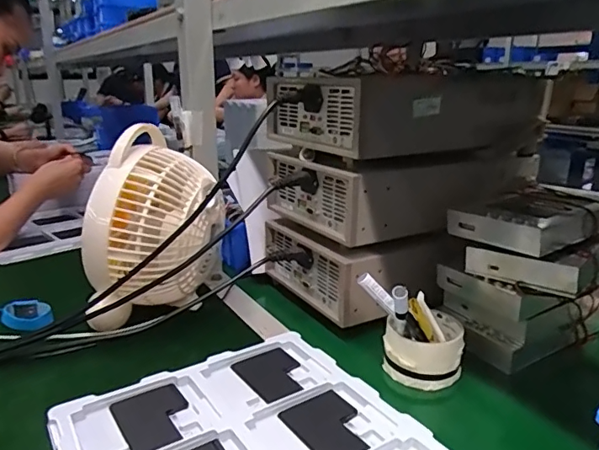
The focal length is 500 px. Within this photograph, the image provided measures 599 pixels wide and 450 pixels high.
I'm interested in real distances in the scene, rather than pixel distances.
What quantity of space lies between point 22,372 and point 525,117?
2.306 feet

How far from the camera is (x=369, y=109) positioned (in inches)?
21.14

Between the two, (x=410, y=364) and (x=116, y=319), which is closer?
(x=410, y=364)

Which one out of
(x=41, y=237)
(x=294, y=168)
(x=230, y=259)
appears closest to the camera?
(x=294, y=168)

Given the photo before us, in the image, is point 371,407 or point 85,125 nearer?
point 371,407

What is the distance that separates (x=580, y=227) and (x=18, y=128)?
208.4 cm

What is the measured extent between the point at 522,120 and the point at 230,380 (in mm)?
512

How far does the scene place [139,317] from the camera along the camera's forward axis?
0.643 m

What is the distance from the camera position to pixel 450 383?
0.533 meters

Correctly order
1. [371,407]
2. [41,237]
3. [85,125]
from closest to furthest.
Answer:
[371,407], [41,237], [85,125]

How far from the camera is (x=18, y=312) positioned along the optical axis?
25.35 inches

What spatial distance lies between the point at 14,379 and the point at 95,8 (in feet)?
4.063

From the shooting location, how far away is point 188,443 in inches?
16.97

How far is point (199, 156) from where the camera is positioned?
759 mm

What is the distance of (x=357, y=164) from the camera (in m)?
0.599

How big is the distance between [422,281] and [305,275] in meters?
0.157

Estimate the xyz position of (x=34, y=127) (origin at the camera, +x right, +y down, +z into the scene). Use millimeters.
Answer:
(-1054, -387, 1973)

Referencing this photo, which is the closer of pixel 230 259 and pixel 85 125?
pixel 230 259

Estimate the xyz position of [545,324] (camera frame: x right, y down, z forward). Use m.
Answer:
(0.284, 0.115, 0.572)

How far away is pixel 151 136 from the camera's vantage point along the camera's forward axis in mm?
656

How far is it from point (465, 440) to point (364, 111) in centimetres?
39.6

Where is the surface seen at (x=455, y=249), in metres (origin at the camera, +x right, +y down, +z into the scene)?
(0.200, 0.032, 0.634)

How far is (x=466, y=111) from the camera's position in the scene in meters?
0.638
